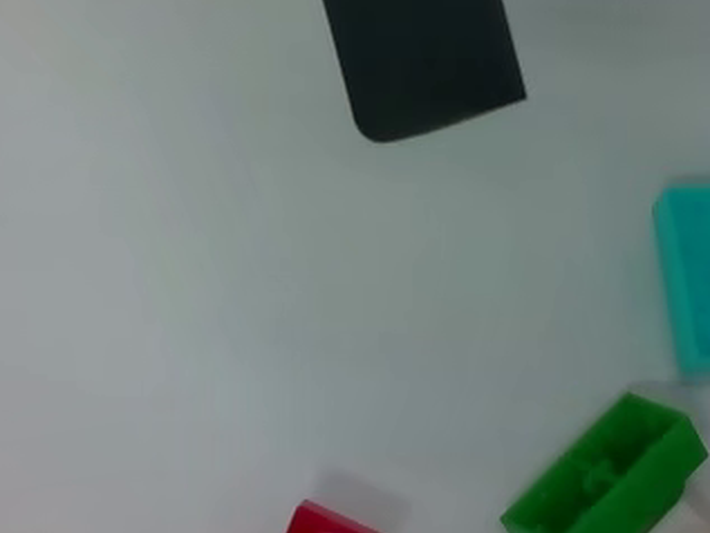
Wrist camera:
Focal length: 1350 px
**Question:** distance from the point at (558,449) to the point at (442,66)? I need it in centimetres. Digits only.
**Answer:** 11.0

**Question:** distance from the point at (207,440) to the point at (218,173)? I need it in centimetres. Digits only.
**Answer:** 4.8

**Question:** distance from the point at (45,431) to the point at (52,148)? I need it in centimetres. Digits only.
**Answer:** 5.0

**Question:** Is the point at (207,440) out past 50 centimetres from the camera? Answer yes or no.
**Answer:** no

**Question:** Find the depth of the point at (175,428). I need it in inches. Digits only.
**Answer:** 9.0

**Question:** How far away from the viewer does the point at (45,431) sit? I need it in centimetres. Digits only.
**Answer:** 22.6

